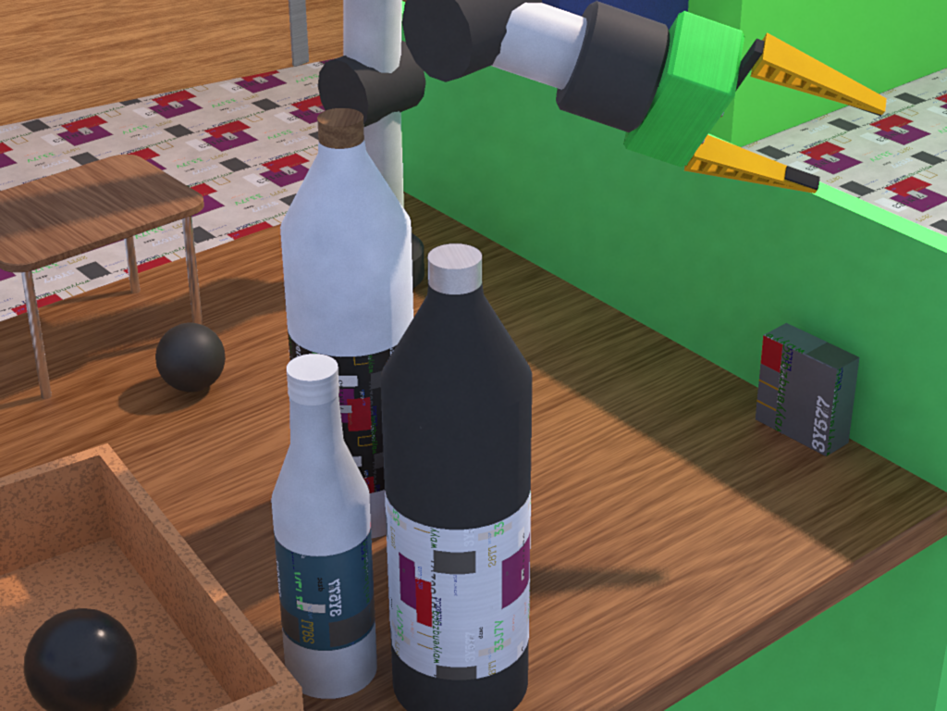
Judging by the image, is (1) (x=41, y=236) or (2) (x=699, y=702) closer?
(1) (x=41, y=236)

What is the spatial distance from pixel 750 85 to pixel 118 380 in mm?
2032

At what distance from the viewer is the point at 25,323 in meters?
1.510

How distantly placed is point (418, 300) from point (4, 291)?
145.9 centimetres

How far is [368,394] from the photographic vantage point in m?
1.178

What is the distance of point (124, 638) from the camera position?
3.486ft

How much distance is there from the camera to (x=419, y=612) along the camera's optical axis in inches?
40.70

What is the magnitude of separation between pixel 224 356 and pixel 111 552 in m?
0.232

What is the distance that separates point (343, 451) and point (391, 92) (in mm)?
510

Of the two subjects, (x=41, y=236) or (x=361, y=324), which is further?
(x=41, y=236)

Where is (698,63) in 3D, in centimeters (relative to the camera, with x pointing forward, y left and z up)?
(109.4, -14.4, 18.7)

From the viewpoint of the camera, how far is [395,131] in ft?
4.876

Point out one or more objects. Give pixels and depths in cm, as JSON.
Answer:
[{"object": "ball", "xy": [80, 662], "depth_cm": 103.8}]

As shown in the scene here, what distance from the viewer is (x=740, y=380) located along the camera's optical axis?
56.00 inches

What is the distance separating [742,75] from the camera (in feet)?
3.624

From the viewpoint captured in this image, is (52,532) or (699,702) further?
(699,702)

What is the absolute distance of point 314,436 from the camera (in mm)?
1010

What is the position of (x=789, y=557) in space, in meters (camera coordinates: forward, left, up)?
(1.219, -0.225, -0.144)
